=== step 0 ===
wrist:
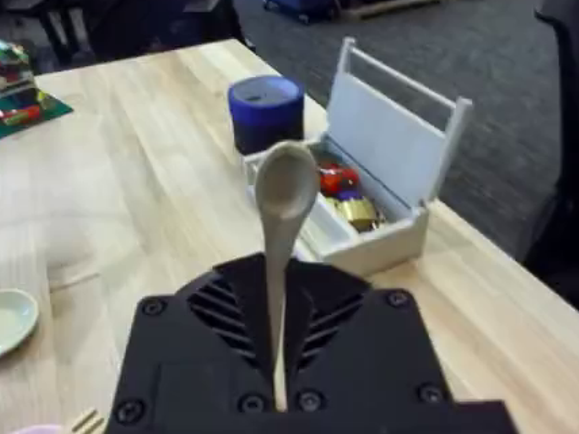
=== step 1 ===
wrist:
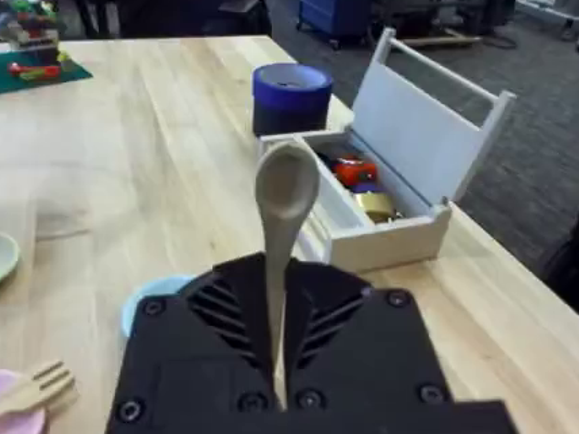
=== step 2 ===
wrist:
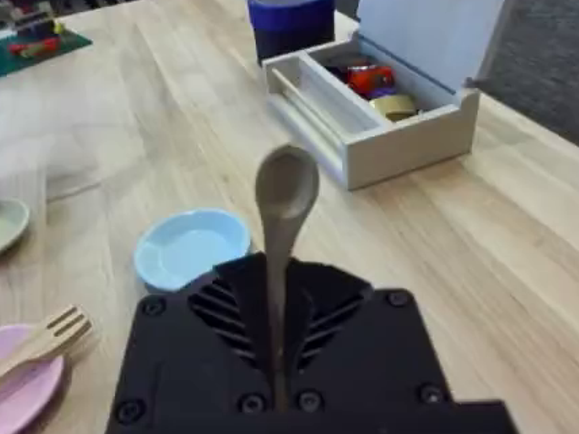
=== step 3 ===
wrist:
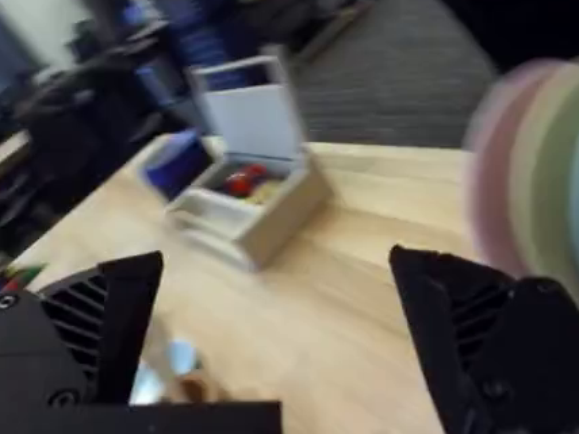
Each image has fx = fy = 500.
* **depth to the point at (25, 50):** 3970 mm.
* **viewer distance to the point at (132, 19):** 4074 mm.
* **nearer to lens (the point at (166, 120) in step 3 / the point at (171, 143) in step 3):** The point at (171, 143) in step 3.
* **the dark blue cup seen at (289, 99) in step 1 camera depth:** 564 mm.
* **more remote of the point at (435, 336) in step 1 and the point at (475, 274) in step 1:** The point at (475, 274) in step 1.
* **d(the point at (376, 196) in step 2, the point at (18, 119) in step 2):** 415 mm.
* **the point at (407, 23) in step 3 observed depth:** 3499 mm.
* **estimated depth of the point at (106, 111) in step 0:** 750 mm.
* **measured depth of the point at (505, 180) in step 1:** 2383 mm.
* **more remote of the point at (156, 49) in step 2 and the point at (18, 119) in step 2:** The point at (156, 49) in step 2.
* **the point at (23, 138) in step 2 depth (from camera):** 503 mm.
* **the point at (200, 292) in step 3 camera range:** 476 mm.
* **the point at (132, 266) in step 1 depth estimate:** 403 mm.
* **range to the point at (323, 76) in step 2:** 445 mm.
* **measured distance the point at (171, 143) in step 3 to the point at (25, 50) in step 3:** 4041 mm.
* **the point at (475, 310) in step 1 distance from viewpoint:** 395 mm.
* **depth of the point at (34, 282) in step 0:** 458 mm.
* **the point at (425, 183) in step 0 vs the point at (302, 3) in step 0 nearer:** The point at (425, 183) in step 0.
